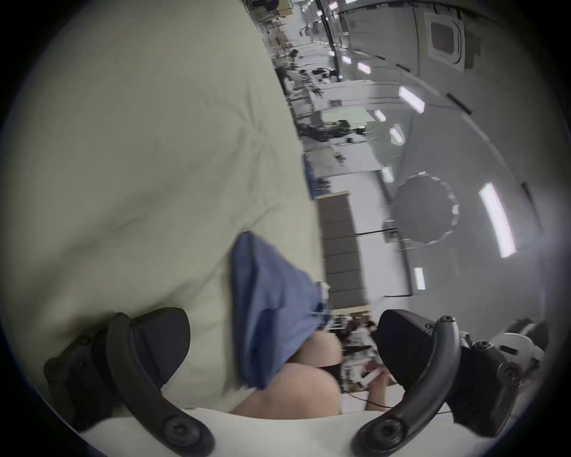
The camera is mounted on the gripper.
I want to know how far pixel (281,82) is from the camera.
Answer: 281.7 centimetres
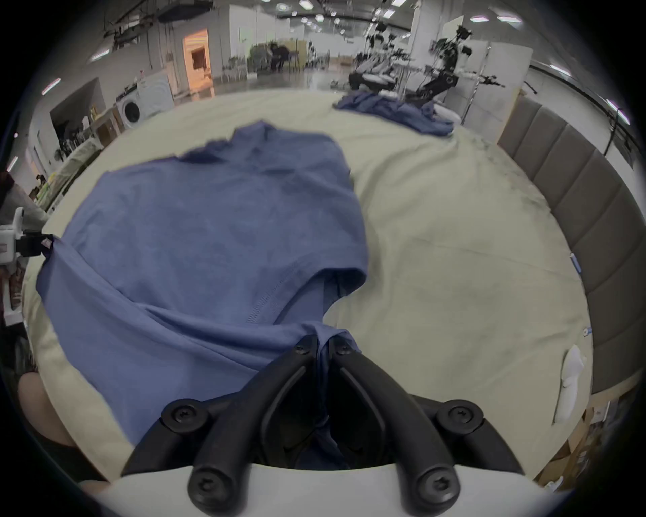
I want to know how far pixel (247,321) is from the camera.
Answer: 12.0 centimetres
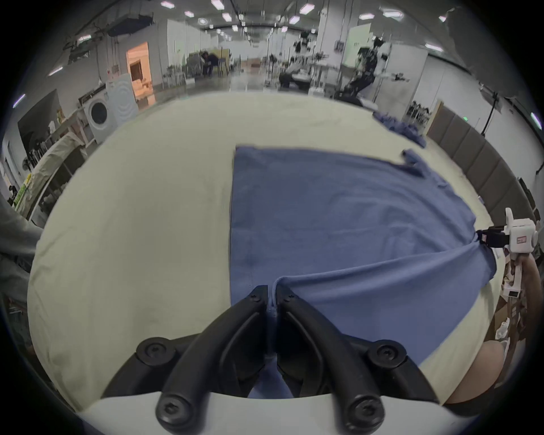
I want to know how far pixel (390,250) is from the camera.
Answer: 16.3 centimetres
